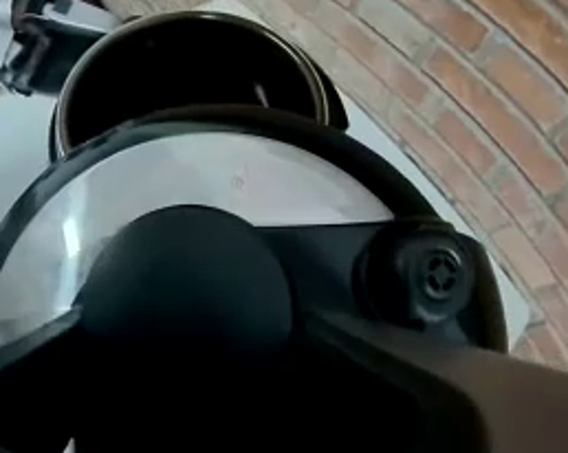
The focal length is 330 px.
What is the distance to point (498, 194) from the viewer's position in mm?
449

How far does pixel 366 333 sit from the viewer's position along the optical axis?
0.093 m

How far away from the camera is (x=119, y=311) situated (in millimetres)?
92

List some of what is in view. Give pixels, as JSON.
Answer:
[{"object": "open pot", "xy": [188, 62]}, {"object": "lid", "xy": [148, 181]}]

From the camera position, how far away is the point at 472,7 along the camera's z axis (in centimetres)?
31.5

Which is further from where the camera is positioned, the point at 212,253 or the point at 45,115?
the point at 45,115

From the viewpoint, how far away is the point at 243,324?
3.85 inches

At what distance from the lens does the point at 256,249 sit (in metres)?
0.102

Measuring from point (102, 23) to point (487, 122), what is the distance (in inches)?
18.12

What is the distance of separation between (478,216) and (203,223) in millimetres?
506

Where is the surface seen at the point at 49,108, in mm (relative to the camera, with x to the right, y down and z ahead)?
(-383, -185, 435)

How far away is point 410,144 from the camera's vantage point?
0.514 meters

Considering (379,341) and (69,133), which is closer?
(379,341)

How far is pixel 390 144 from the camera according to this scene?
53.5 centimetres

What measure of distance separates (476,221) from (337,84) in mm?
308

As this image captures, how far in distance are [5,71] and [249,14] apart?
1.615 ft

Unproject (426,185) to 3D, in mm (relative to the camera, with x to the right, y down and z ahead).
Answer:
(221, -56, 524)
